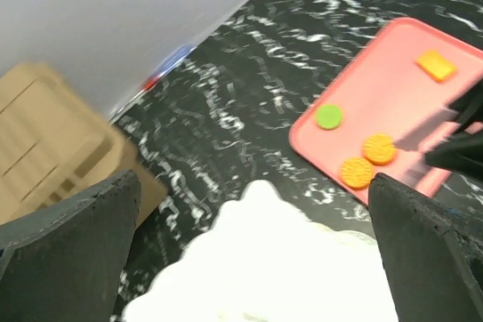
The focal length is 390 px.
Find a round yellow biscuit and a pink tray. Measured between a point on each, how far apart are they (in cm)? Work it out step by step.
Round yellow biscuit: at (356, 171), depth ≈ 55.4 cm
Pink tray: at (384, 92), depth ≈ 61.1 cm
Difference across the image ≈ 13.4 cm
Depth difference = 61.1 - 55.4 = 5.7 cm
Straight-line distance = √(difference across the image² + depth difference²) = √(13.4² + 5.7²) = 14.6 cm
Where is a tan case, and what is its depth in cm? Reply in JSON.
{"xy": [28, 142], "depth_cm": 44.8}
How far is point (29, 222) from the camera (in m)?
0.091
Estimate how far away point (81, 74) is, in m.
0.642
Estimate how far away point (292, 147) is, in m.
0.608
